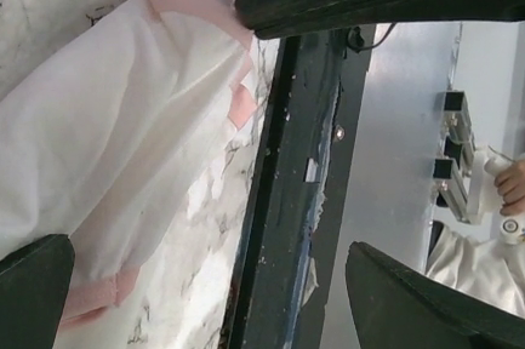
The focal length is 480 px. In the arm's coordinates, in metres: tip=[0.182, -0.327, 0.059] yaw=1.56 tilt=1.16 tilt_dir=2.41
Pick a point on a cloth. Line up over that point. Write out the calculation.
Cloth: at (92, 153)
Where the gripper would land: (142, 244)
Error right in the picture: about -0.022 m
Error up in the picture: about 0.032 m
Picture right, in the arm's axes = (cos(yaw), sin(yaw)) = (cos(1.56), sin(1.56)) = (0.011, 1.000)
Picture up, in the arm's axes = (-sin(yaw), cos(yaw)) = (-1.000, 0.011)
Move = error right * picture right + error up * picture up = -0.022 * (0.011, 1.000) + 0.032 * (-1.000, 0.011) = (-0.032, -0.022) m
Goal = tip + move = (0.182, -0.327) + (-0.032, -0.022) = (0.150, -0.349) m
Distance to move = sqrt((-0.032)^2 + (-0.022)^2) = 0.039 m
Already lined up (within 0.02 m)? 0.039 >= 0.02, so no
